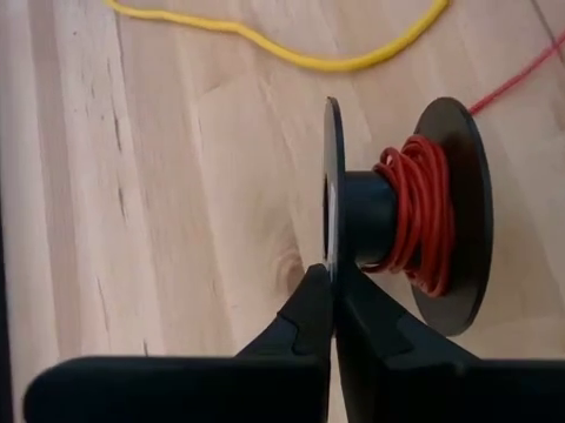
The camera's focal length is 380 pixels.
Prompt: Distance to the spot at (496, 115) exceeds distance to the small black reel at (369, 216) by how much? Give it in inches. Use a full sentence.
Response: Subtracting the depth of the small black reel at (369, 216) from that of the spot at (496, 115) gives 1.1 inches.

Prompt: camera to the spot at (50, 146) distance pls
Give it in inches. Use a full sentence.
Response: The spot at (50, 146) has a depth from the camera of 10.4 inches.

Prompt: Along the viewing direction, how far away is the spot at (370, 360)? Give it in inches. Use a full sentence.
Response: The camera sees the spot at (370, 360) at a depth of 2.6 inches.

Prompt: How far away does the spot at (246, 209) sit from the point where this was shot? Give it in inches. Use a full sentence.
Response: From where the picture was taken, the spot at (246, 209) is about 7.1 inches away.

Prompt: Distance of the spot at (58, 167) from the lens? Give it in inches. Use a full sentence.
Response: Judging by eye, the spot at (58, 167) is 10.1 inches from the camera.

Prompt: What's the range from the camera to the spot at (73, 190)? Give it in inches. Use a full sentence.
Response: The camera is separated from the spot at (73, 190) by 9.7 inches.

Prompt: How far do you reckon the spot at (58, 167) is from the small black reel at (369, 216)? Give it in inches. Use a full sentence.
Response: The distance of the spot at (58, 167) from the small black reel at (369, 216) is about 9.2 inches.

